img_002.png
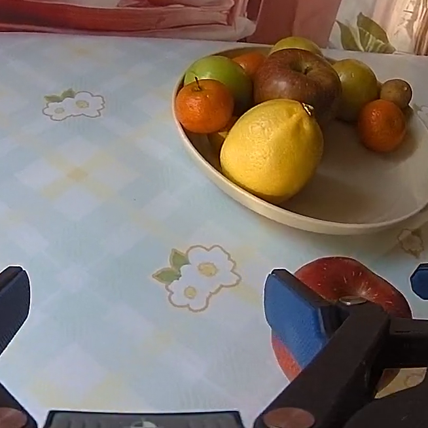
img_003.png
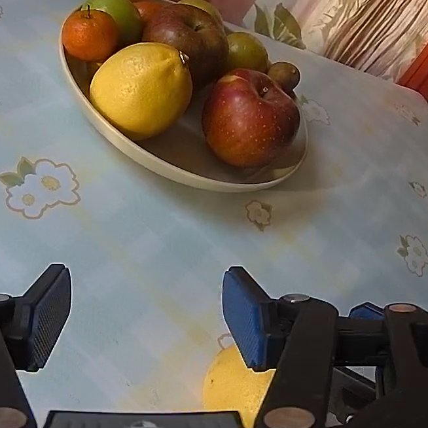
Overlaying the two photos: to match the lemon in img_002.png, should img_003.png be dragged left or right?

right

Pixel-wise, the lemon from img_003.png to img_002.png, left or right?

right

